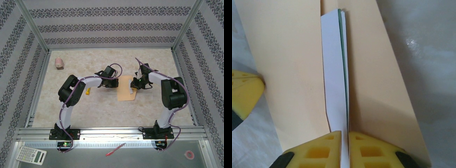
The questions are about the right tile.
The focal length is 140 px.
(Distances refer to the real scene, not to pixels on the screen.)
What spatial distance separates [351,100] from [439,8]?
0.066 m

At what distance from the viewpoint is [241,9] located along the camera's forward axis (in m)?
0.127

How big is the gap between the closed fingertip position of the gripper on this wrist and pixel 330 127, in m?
0.022

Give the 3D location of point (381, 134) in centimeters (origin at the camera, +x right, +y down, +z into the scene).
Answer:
(2.5, 3.2, 8.9)

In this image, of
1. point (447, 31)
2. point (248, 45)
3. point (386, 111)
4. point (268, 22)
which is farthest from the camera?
point (248, 45)

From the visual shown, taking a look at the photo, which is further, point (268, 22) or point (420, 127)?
point (268, 22)

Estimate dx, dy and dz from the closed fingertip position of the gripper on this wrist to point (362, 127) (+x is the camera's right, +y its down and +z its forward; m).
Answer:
(0.012, -0.006, 0.002)

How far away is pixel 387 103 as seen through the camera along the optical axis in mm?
82

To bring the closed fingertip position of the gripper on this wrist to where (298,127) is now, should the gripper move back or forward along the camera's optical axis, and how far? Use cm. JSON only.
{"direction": "forward", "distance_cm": 4.9}

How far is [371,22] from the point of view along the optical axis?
7.4 cm

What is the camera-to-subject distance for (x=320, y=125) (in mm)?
121

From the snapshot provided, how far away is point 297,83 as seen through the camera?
119mm

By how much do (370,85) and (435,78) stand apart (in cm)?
3.4

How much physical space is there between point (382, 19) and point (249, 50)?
0.139m

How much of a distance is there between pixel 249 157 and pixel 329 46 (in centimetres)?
30.0

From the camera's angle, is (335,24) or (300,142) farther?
(300,142)

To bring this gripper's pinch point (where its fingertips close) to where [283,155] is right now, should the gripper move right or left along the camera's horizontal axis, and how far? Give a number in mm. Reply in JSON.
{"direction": "left", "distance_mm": 28}

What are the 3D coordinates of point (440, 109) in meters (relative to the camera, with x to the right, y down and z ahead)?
(0.050, 0.012, 0.071)

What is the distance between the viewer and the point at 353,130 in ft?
0.329

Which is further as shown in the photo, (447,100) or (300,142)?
(300,142)

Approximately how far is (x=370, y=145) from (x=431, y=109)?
0.123 feet

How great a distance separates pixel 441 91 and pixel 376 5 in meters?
0.055

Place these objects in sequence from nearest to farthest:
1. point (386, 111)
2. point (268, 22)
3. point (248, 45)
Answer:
point (386, 111), point (268, 22), point (248, 45)

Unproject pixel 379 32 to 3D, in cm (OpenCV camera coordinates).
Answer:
(1.9, -2.8, 7.4)

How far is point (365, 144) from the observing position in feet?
0.235

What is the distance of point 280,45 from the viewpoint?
0.378 feet

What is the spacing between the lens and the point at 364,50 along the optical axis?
81mm
